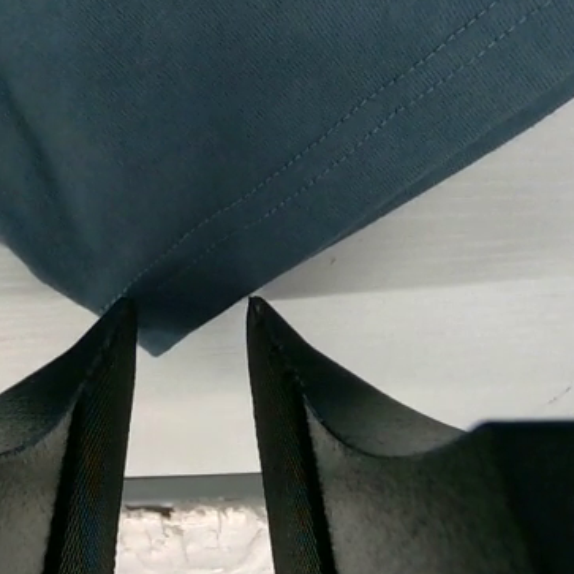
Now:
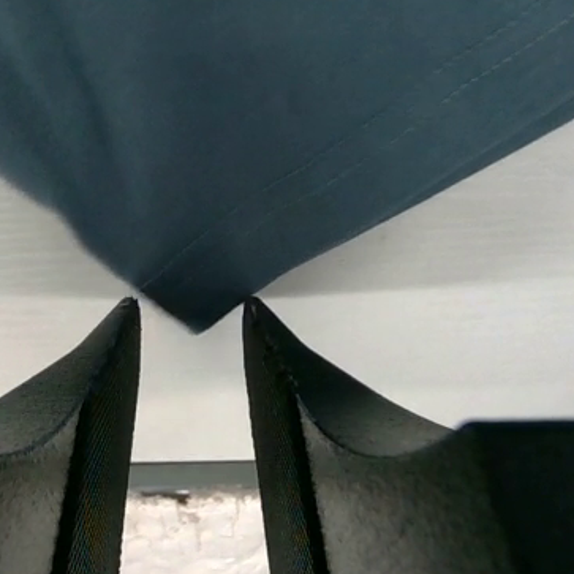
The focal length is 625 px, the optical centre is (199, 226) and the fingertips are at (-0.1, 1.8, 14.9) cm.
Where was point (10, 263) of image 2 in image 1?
out of view
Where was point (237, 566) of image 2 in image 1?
out of view
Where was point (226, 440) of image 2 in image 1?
[205, 454]
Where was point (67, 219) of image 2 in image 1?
[20, 255]
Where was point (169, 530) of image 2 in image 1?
[156, 543]
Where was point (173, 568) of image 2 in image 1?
out of view
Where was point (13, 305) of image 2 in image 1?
out of view
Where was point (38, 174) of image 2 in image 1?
out of view
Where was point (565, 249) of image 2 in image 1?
[542, 250]
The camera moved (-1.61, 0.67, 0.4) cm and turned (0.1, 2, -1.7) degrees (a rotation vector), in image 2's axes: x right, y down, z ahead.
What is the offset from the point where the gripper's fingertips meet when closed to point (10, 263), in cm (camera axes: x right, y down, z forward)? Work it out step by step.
Match in image 1: out of view, so can't triangulate
Estimated depth: about 14.8 cm
Right of the camera = (x - centre x) * depth / focal length = (10 - 199) * 14.8 / 625 = -4.5 cm
Down from the camera = (y - centre y) * depth / focal length = (263 - 226) * 14.8 / 625 = 0.9 cm
From the fingertips = (right, down, depth) - fingertips = (-4.5, 0.9, 14.8) - (-0.1, 1.8, 14.9) = (-4.4, -0.9, -0.1) cm
Between the fingers? maybe
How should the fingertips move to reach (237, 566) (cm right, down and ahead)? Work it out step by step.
Match in image 1: out of view, so can't triangulate
Estimated depth: about 24.1 cm
Right of the camera: about 1.5 cm
Down from the camera: about 13.3 cm
From the fingertips = (right, down, depth) - fingertips = (1.5, 13.3, 24.1) - (-0.1, 1.8, 14.9) = (1.6, 11.5, 9.2) cm
Between the fingers? no
